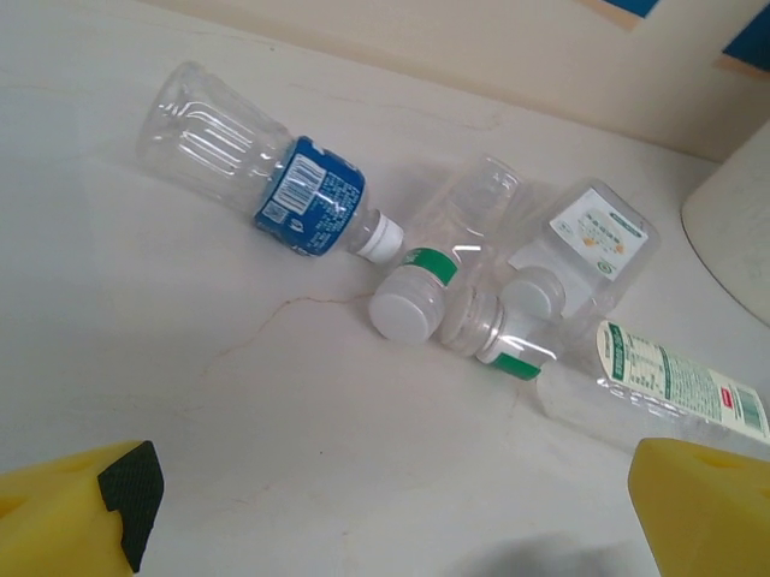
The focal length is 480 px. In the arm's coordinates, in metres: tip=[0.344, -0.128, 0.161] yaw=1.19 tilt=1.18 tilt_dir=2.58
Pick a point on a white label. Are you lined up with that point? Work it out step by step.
White label: pixel (638, 363)
Spot straight below the gripper: (260, 573)
Error right in the image ≈ 0.183 m
Error up in the image ≈ 0.102 m
Image right, in the arm's axes = (cos(yaw), sin(yaw)) = (cos(1.19), sin(1.19)) = (0.372, 0.928)
Image up, in the arm's axes = (-sin(yaw), cos(yaw)) = (-0.928, 0.372)
Move = error right * image right + error up * image up = 0.183 * (0.372, 0.928) + 0.102 * (-0.928, 0.372) = (-0.027, 0.208) m
Goal = tip + move = (0.344, -0.128) + (-0.027, 0.208) = (0.317, 0.080) m
Length of the move = sqrt((-0.027)^2 + 0.208^2) = 0.210 m
Lined up (within 0.02 m)? 0.210 >= 0.02, so no
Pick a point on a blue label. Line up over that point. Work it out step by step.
Blue label: pixel (317, 192)
Spot straight below the gripper: (260, 573)
Error right in the image ≈ -0.009 m, ignoring height (the point only appears right of the landing spot because of the viewpoint)
Error up in the image ≈ 0.172 m
Image right, in the arm's axes = (cos(yaw), sin(yaw)) = (cos(1.19), sin(1.19)) = (0.372, 0.928)
Image up, in the arm's axes = (-sin(yaw), cos(yaw)) = (-0.928, 0.372)
Move = error right * image right + error up * image up = -0.009 * (0.372, 0.928) + 0.172 * (-0.928, 0.372) = (-0.163, 0.056) m
Goal = tip + move = (0.344, -0.128) + (-0.163, 0.056) = (0.181, -0.072) m
Length of the move = sqrt((-0.163)^2 + 0.056^2) = 0.172 m
Lined up before moving (within 0.02 m)? 0.172 >= 0.02, so no
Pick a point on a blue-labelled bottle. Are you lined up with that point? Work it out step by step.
Blue-labelled bottle: pixel (207, 138)
Spot straight below the gripper: (260, 573)
Error right in the image ≈ -0.069 m
Error up in the image ≈ 0.179 m
Image right, in the arm's axes = (cos(yaw), sin(yaw)) = (cos(1.19), sin(1.19)) = (0.372, 0.928)
Image up, in the arm's axes = (-sin(yaw), cos(yaw)) = (-0.928, 0.372)
Move = error right * image right + error up * image up = -0.069 * (0.372, 0.928) + 0.179 * (-0.928, 0.372) = (-0.192, 0.003) m
Goal = tip + move = (0.344, -0.128) + (-0.192, 0.003) = (0.152, -0.125) m
Length of the move = sqrt((-0.192)^2 + 0.003^2) = 0.192 m
Lined up (within 0.02 m)? 0.192 >= 0.02, so no
